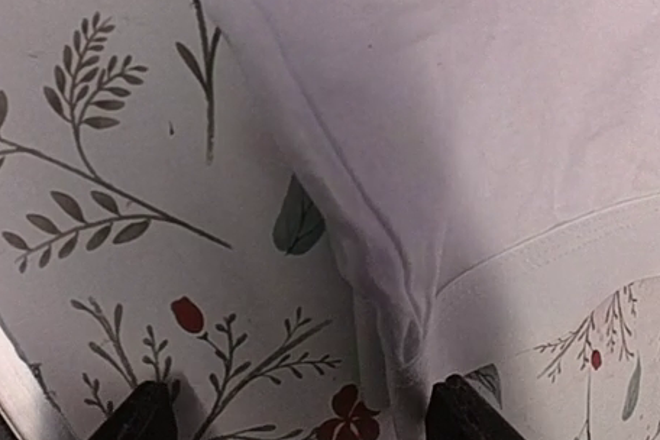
For the fingers to line up with the puckered hem @ (408, 314), the hand should shift 0.021 meters right.
Aligning the fingers with the puckered hem @ (408, 314), as seen in the wrist camera, takes a vertical move of 0.020 meters up.
To be level with the puckered hem @ (408, 314), the gripper must still advance 0.006 meters.
